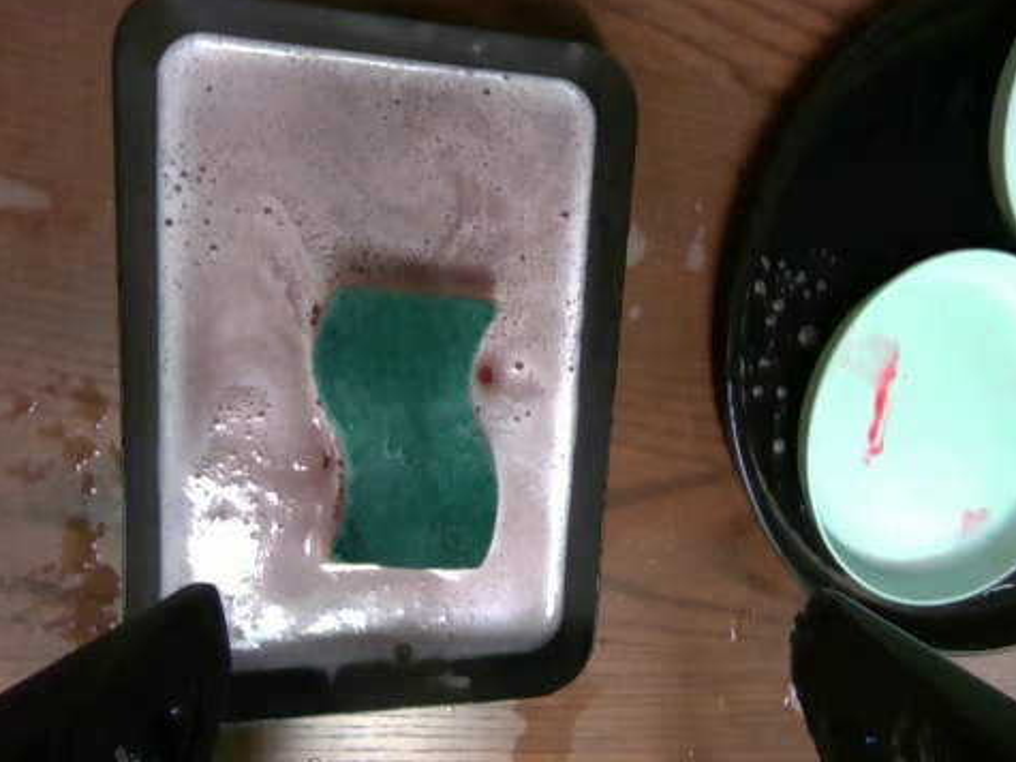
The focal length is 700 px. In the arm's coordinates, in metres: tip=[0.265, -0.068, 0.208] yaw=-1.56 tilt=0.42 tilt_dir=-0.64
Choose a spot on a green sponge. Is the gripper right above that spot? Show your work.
Green sponge: at (401, 337)
Going straight down, the gripper lands at: (385, 404)
Gap right in the picture ≈ 0.006 m
Gap up in the picture ≈ 0.027 m
Picture right, in the arm's axes = (cos(yaw), sin(yaw)) = (cos(-1.56), sin(-1.56)) = (0.011, -1.000)
Picture up, in the arm's axes = (-sin(yaw), cos(yaw)) = (1.000, 0.011)
Move = gap right * picture right + gap up * picture up = 0.006 * (0.011, -1.000) + 0.027 * (1.000, 0.011) = (0.027, -0.006) m
New position = tip + move = (0.265, -0.068) + (0.027, -0.006) = (0.292, -0.074) m
Length of the move = sqrt(0.027^2 + (-0.006)^2) = 0.028 m
Lined up (within 0.02 m)? 0.028 >= 0.02, so no
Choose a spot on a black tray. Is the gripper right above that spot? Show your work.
Black tray: at (401, 683)
Going straight down, the gripper lands at: (385, 404)
Gap right in the picture ≈ 0.006 m
Gap up in the picture ≈ -0.125 m
Picture right, in the arm's axes = (cos(yaw), sin(yaw)) = (cos(-1.56), sin(-1.56)) = (0.011, -1.000)
Picture up, in the arm's axes = (-sin(yaw), cos(yaw)) = (1.000, 0.011)
Move = gap right * picture right + gap up * picture up = 0.006 * (0.011, -1.000) + (-0.125) * (1.000, 0.011) = (-0.125, -0.007) m
New position = tip + move = (0.265, -0.068) + (-0.125, -0.007) = (0.140, -0.075) m
Length of the move = sqrt((-0.125)^2 + (-0.007)^2) = 0.125 m
Lined up (within 0.02 m)? 0.125 >= 0.02, so no
